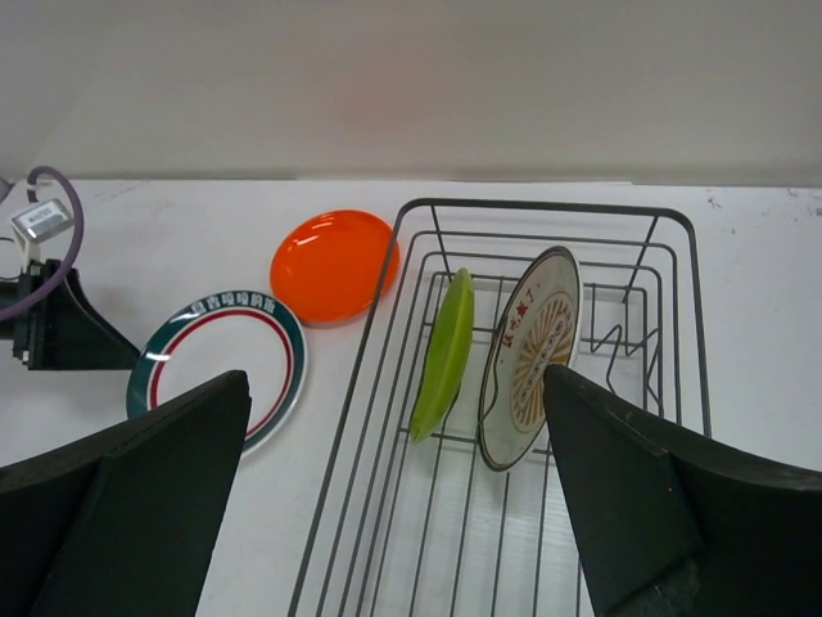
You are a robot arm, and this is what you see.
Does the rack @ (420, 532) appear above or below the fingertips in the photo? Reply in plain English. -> The rack @ (420, 532) appears below the fingertips in the photo.
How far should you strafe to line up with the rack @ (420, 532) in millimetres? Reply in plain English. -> Seen from the wrist camera, the rack @ (420, 532) is offset from the fingertips by 11 millimetres to the right.
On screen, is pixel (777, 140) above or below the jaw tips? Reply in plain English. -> In the shot, pixel (777, 140) is above the jaw tips.
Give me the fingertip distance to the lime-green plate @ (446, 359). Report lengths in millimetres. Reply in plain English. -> The separation between the fingertips and the lime-green plate @ (446, 359) measures 211 millimetres.
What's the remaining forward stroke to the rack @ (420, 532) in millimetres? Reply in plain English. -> The approach-axis offset between the TCP and the rack @ (420, 532) is 51 millimetres.
